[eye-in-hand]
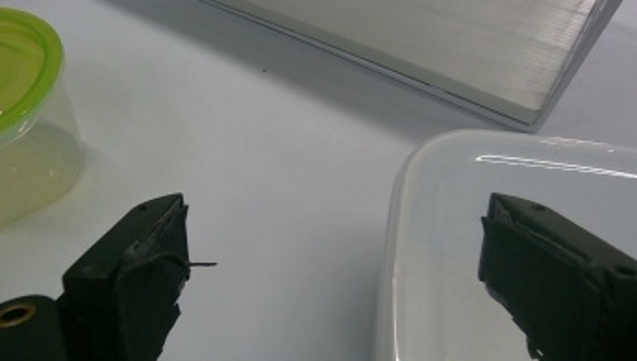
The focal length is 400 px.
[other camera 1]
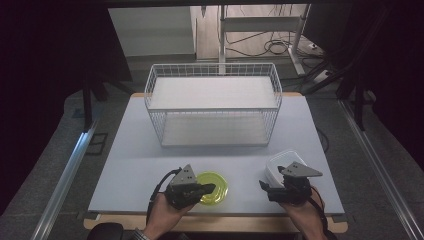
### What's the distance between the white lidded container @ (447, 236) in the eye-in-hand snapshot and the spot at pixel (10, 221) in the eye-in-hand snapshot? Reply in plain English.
Measured in 3D, the distance from the white lidded container @ (447, 236) in the eye-in-hand snapshot to the spot at pixel (10, 221) in the eye-in-hand snapshot is 212 mm.

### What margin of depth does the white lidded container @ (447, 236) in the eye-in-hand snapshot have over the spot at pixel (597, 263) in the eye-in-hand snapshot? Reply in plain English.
The depth of the white lidded container @ (447, 236) in the eye-in-hand snapshot exceeds that of the spot at pixel (597, 263) in the eye-in-hand snapshot by 123 mm.

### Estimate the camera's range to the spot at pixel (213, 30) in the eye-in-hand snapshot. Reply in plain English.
The spot at pixel (213, 30) in the eye-in-hand snapshot sits 295 mm from the camera.

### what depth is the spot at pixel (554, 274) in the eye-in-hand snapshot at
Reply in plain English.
Relative to the camera, the spot at pixel (554, 274) in the eye-in-hand snapshot sits at a depth of 76 mm.

